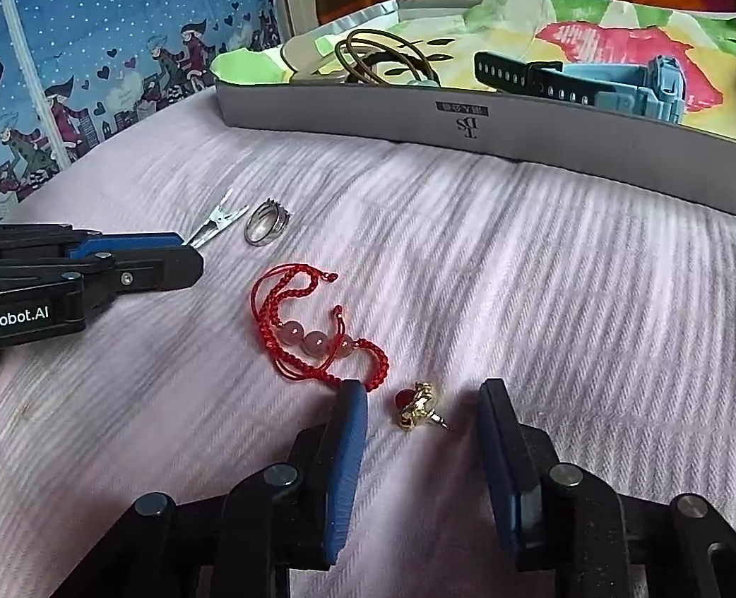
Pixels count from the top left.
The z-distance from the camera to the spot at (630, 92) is 13.7 cm.
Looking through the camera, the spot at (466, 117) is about 16.9 cm away.
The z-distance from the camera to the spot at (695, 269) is 10.7 cm.
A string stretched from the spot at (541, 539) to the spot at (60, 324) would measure 14.6 cm.
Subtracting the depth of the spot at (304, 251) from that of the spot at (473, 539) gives -7.4 cm.
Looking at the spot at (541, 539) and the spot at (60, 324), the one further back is the spot at (60, 324).
